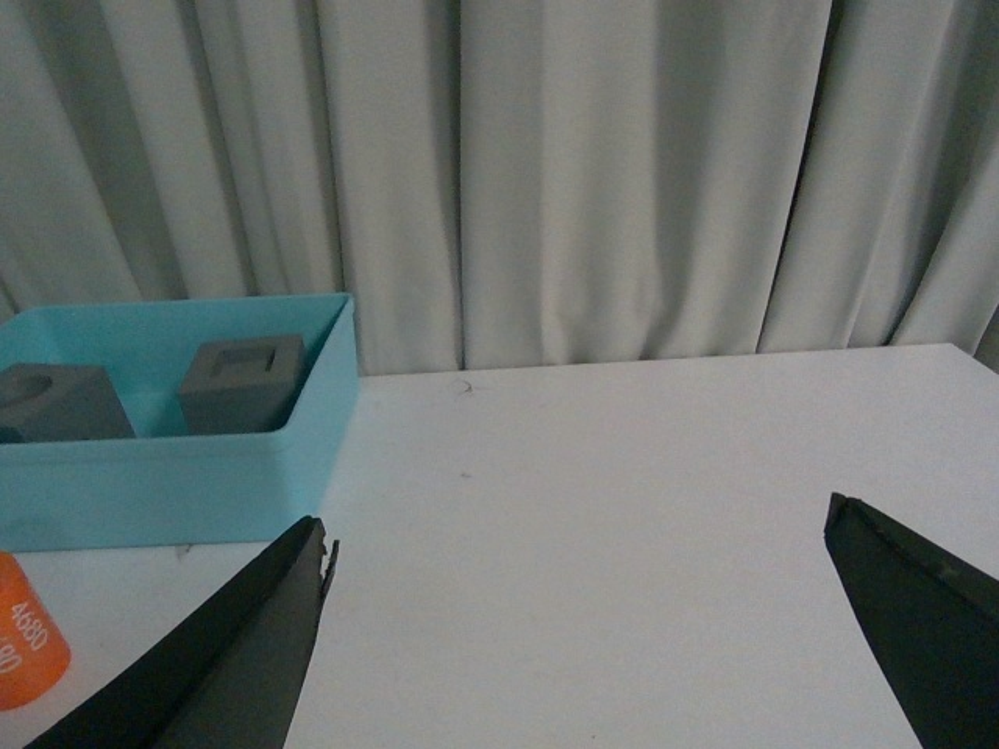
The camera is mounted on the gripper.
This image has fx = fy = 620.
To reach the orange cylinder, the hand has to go left.
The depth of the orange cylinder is 34.9 cm.
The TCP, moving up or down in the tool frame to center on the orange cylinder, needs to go 23.5 cm down.
